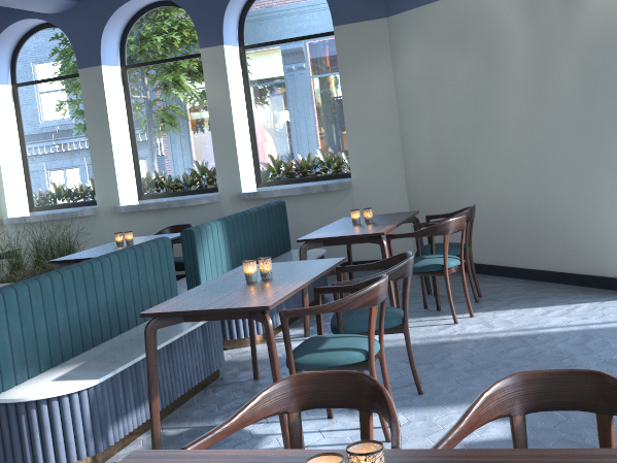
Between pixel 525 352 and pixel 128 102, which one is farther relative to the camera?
pixel 128 102

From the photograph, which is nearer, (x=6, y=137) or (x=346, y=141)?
(x=346, y=141)

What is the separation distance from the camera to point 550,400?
2.60m

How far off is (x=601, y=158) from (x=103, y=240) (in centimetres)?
610

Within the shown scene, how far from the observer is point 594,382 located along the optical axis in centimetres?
256

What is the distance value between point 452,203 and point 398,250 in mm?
1045

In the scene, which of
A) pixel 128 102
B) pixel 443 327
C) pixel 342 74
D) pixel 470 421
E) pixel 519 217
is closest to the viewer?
pixel 470 421

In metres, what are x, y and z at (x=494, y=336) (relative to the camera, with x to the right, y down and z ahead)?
(1.28, 0.72, 6.40)

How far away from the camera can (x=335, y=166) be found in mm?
10594

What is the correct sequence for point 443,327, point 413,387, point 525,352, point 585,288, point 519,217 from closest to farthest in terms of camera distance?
point 413,387 < point 525,352 < point 443,327 < point 585,288 < point 519,217

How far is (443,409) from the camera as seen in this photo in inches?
194

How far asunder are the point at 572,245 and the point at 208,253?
3.10m

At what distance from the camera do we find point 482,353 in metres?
6.00

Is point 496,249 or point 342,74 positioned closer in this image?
point 496,249

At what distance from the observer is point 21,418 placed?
442cm

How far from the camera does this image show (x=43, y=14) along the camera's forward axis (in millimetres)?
10882

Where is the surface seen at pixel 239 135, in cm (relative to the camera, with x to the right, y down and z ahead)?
(-80, -111, 1050)

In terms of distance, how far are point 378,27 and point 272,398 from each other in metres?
7.45

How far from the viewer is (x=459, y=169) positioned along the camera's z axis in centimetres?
901

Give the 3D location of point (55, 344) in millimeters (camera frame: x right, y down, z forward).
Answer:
(-1390, 621, 4979)

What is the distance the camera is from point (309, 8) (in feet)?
34.2

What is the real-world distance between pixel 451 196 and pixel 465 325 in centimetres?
259

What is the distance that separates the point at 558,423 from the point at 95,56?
788cm
